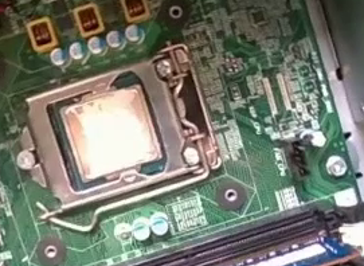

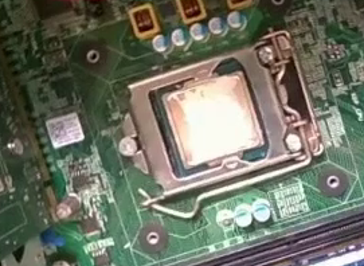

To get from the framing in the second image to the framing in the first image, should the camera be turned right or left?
right
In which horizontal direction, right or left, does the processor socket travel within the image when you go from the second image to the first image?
left
